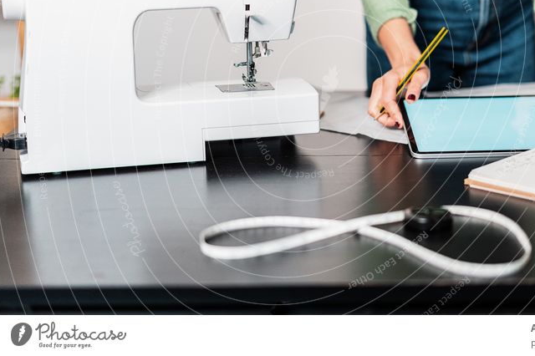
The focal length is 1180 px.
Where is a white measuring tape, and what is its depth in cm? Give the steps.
Pixel: (367, 231)
Edge pixels: (201, 233), (530, 246)
Apparent size = sqrt((530 - 201)**2 + (246 - 233)**2) = 329 px
Actual size ~ 35.0 cm
Distance = focal length * actual size / apparent size = 1180 * 35.0 / 329 = 125.5 cm
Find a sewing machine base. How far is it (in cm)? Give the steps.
Pixel: (162, 126)
Edge pixels: (22, 151), (318, 104)
Apparent size = sqrt((318 - 22)**2 + (151 - 104)**2) = 300 px
Actual size ~ 38.5 cm
Distance = focal length * actual size / apparent size = 1180 * 38.5 / 300 = 151.4 cm
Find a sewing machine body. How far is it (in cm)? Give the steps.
Pixel: (102, 51)
Edge pixels: (22, 66), (290, 31)
Apparent size = sqrt((290 - 22)**2 + (66 - 31)**2) = 270 px
Actual size ~ 34.3 cm
Distance = focal length * actual size / apparent size = 1180 * 34.3 / 270 = 149.9 cm
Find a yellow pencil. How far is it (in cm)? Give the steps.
Pixel: (417, 64)
Edge pixels: (375, 119), (445, 27)
Apparent size = sqrt((445 - 375)**2 + (119 - 27)**2) = 116 px
Actual size ~ 16.0 cm
Distance = focal length * actual size / apparent size = 1180 * 16.0 / 116 = 162.8 cm
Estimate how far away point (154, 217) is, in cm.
133.5
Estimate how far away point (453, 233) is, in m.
1.28
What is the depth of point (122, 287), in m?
1.19
